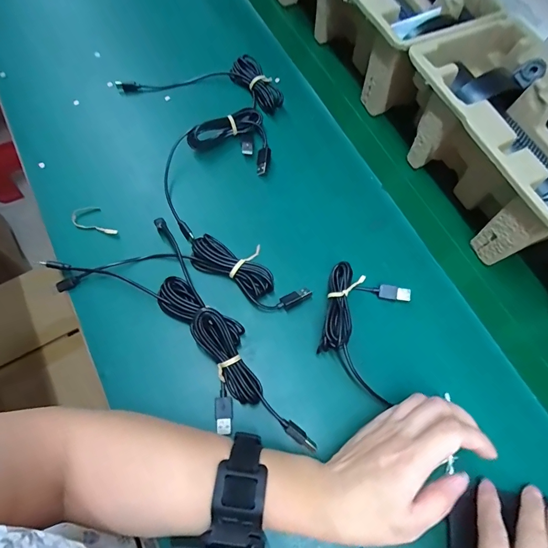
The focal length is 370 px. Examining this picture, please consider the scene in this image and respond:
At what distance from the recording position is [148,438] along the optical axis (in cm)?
27.3

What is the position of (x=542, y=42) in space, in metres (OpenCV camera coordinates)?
(0.278, -0.240, 0.388)

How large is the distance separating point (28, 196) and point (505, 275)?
1.36 metres

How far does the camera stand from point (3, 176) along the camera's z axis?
46.42 inches

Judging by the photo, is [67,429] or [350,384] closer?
[67,429]

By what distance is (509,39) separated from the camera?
40.5 centimetres

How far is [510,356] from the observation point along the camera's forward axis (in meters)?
0.45

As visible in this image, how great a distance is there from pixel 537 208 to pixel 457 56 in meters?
0.20

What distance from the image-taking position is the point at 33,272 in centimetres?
88.5

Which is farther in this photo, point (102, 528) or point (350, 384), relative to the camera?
point (350, 384)

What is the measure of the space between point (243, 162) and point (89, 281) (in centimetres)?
21.1

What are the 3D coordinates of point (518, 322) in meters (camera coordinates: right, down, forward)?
(0.284, 0.056, 0.435)

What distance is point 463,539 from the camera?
0.986ft

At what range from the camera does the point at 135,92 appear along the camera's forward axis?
0.47m

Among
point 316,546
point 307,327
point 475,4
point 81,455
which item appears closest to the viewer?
point 81,455

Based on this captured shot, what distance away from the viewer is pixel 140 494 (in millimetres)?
251

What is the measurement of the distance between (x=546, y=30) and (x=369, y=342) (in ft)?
1.21

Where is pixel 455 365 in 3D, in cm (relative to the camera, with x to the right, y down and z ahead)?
(17.4, 8.7, 35.7)

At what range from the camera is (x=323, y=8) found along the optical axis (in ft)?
1.58

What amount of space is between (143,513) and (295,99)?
0.45 metres

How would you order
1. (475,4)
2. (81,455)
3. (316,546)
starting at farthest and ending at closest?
(475,4) → (316,546) → (81,455)

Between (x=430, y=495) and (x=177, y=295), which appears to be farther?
(x=177, y=295)

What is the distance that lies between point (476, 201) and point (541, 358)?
19.0cm
